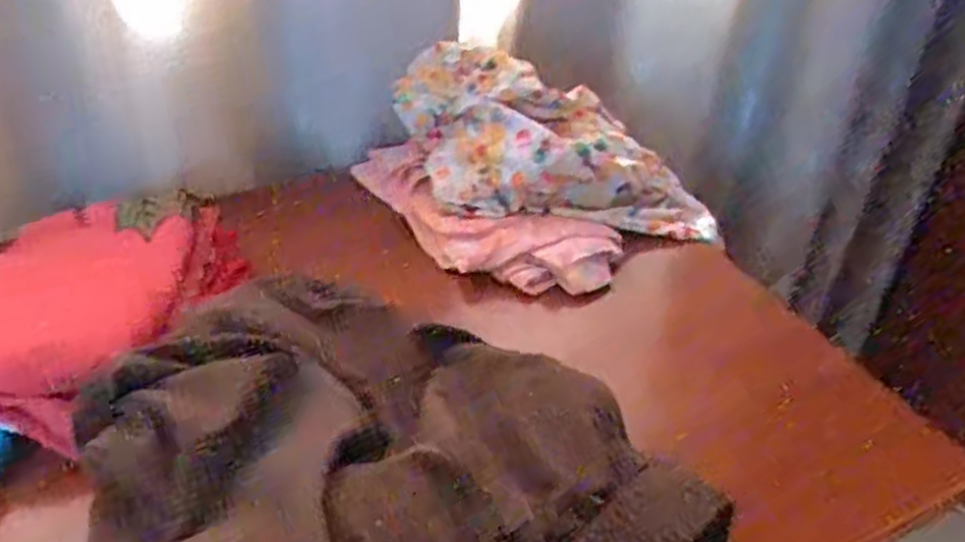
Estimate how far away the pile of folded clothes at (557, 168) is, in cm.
71.0
